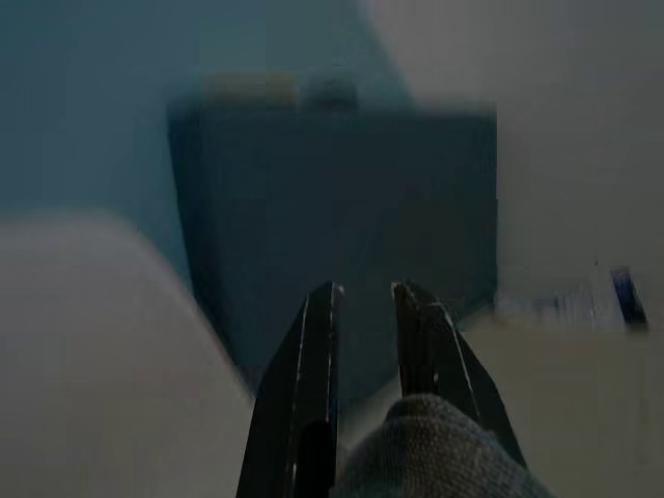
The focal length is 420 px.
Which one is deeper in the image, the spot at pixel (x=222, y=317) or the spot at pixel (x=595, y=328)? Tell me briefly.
Probably the spot at pixel (x=595, y=328).
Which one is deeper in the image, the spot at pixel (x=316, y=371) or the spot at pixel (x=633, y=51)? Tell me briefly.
Probably the spot at pixel (x=633, y=51).
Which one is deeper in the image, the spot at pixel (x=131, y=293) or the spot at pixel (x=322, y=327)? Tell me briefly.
Probably the spot at pixel (x=131, y=293).
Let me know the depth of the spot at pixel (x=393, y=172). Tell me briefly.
The camera is 791mm from the spot at pixel (x=393, y=172).
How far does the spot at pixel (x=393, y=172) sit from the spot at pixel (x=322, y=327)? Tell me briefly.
Roughly 731mm in a straight line.
